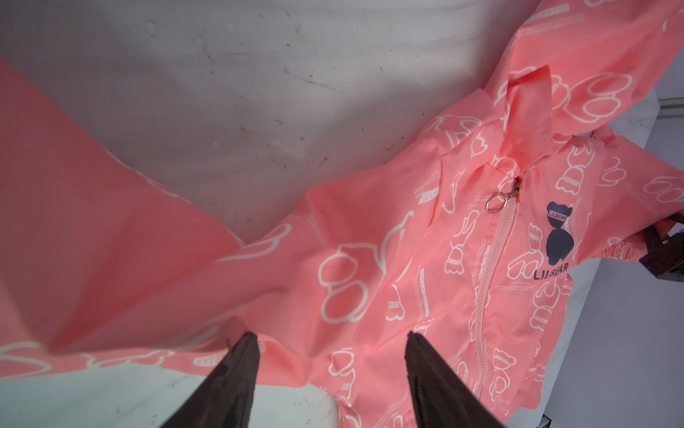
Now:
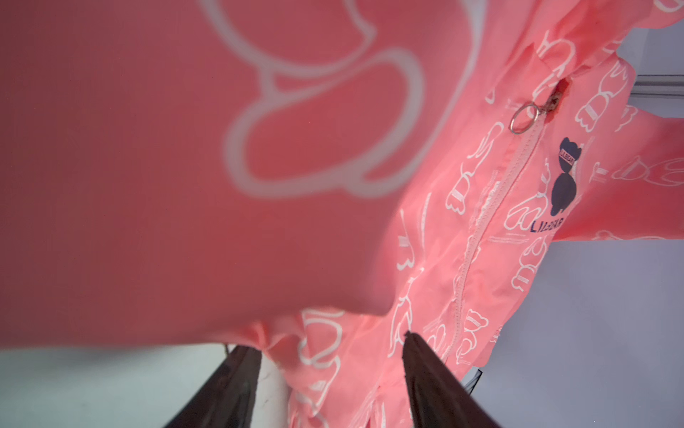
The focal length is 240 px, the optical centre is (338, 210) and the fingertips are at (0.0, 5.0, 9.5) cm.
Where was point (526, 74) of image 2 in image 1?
[486, 178]
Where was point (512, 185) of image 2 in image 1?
[503, 246]
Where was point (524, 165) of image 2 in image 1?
[509, 232]
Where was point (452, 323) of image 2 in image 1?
[474, 361]
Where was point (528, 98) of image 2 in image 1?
[495, 190]
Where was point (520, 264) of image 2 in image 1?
[535, 306]
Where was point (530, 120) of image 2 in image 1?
[503, 203]
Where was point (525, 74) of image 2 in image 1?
[485, 179]
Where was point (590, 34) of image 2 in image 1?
[523, 152]
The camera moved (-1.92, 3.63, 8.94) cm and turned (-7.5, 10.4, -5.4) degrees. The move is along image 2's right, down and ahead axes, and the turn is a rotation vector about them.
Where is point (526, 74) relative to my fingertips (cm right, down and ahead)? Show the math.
Same point in image 1: (486, 178)
Lens distortion: small
Without the rotation = (486, 178) rotated by (7.5, -10.4, 5.4) degrees = (437, 161)
Parallax in x = 437 - 526 = -89 px
Pixels from centre = 437 - 338 = 99 px
Depth = (focal length · move right - pixels from centre · move ahead) / parallax = (240 · (-1.92) - 99 · 8.94) / (-89) = (-460.8 - 885.06) / (-89) = -1345.86 / (-89) = 15.1 cm
Right of the camera ≈ 11.9 cm
Down from the camera ≈ -8.0 cm
From the fingertips = (right, down, depth) - fingertips = (11.9, -8.0, 15.1) - (0.0, 5.0, 9.5) = (11.9, -13.0, 5.6) cm
If I closed now, would that point be between the fingertips? no
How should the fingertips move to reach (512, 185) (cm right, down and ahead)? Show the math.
Same point in image 1: (503, 246)
Lens distortion: small
Without the rotation = (503, 246) rotated by (7.5, -10.4, 5.4) degrees = (442, 224)
Parallax in x = 442 - 512 = -70 px
Pixels from centre = 442 - 338 = 104 px
Depth = (focal length · move right - pixels from centre · move ahead) / parallax = (240 · (-1.92) - 104 · 8.94) / (-70) = (-460.8 - 929.76) / (-70) = -1390.56 / (-70) = 19.9 cm
Right of the camera = (x - centre x) · depth / focal length = (512 - 338) · 19.9 / 240 = 14.4 cm
Down from the camera = (y - centre y) · depth / focal length = (185 - 210) · 19.9 / 240 = -2.1 cm
From the fingertips = (right, down, depth) - fingertips = (14.4, -2.1, 19.9) - (0.0, 5.0, 9.5) = (14.4, -7.1, 10.4) cm
If I closed now, would that point be between the fingertips? no
